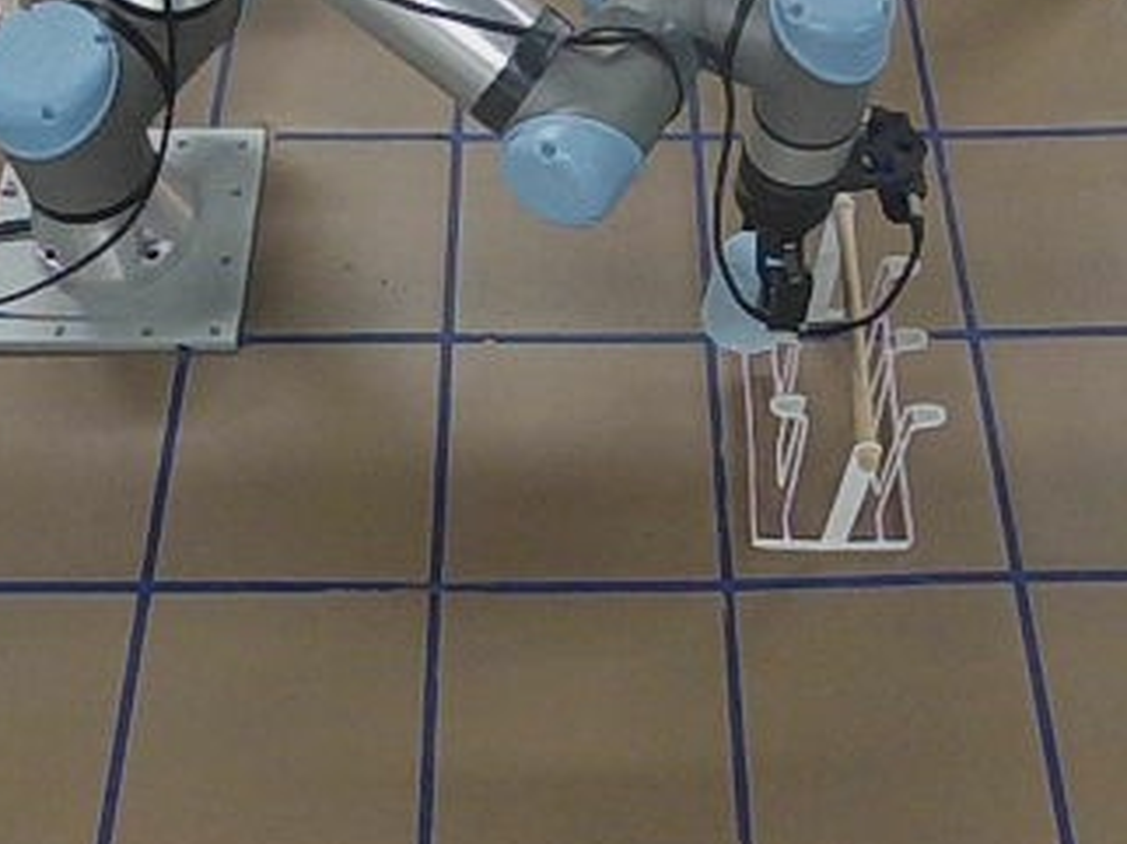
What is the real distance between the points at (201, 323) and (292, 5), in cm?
41.5
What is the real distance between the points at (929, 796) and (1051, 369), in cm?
40.8
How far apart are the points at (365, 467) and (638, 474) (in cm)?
23.6
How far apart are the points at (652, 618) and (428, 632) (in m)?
0.182
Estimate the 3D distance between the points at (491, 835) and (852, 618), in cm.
33.4
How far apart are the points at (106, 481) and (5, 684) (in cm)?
18.6
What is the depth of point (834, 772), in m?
0.988
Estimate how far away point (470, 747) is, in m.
0.999
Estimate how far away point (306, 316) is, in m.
1.197
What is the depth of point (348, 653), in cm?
103.5
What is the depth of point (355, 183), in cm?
127.4
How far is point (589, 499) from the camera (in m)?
1.107
